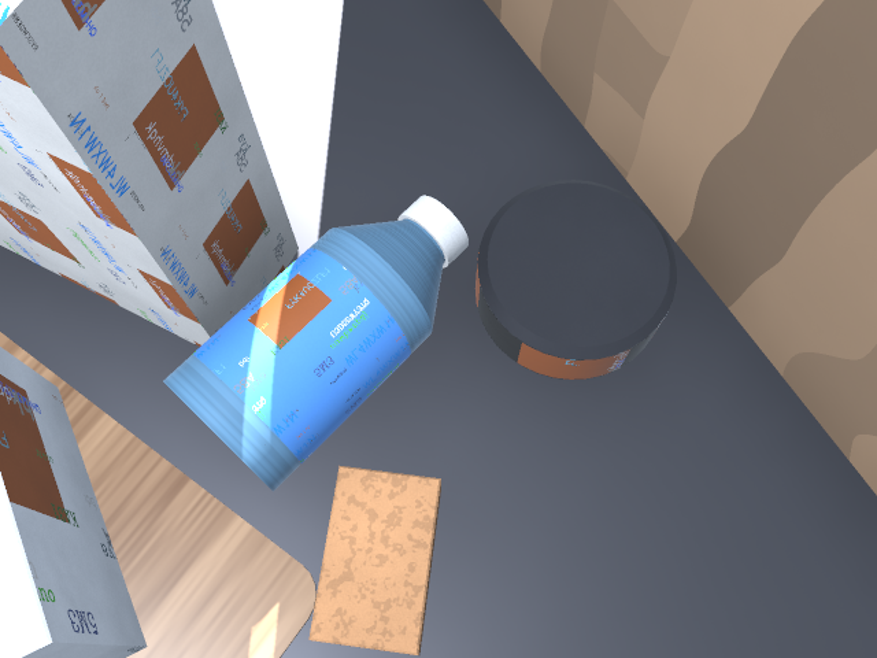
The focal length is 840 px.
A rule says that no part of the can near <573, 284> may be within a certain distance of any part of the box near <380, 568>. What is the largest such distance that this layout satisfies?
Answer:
Approx. 0.06 m
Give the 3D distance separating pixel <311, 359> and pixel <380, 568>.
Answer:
Approx. 0.08 m
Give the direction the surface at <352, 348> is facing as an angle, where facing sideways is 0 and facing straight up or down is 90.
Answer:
Approx. 48 deg
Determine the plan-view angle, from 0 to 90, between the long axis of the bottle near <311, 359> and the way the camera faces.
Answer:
Approx. 44 deg
